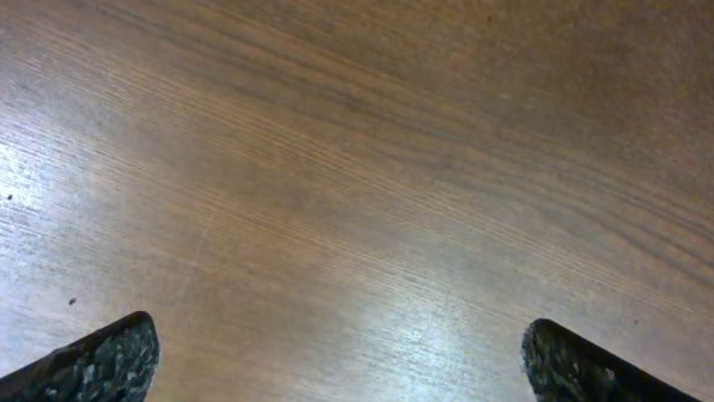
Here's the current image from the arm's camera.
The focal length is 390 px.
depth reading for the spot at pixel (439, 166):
19.8 centimeters
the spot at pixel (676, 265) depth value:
22.6 centimeters
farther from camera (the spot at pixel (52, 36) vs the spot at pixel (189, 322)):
the spot at pixel (189, 322)
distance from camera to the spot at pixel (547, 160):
19.8 centimeters
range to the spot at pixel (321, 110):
18.5 centimeters
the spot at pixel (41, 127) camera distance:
18.4 centimeters
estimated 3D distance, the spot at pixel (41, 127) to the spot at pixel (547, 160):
25.1 centimeters
